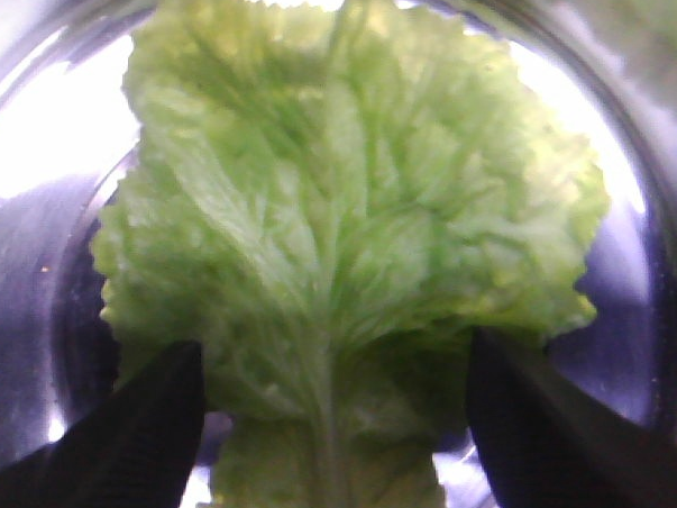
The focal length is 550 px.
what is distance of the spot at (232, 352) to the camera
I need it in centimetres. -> Looks like 11.5 centimetres.
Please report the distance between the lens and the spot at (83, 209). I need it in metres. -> The spot at (83, 209) sits about 0.126 metres away.
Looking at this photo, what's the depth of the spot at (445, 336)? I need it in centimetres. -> 11.6 centimetres.
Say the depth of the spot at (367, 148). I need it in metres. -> Approximately 0.104 metres.
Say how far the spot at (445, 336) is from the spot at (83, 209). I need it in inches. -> Roughly 3.4 inches in a straight line.
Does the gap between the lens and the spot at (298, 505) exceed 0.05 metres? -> yes
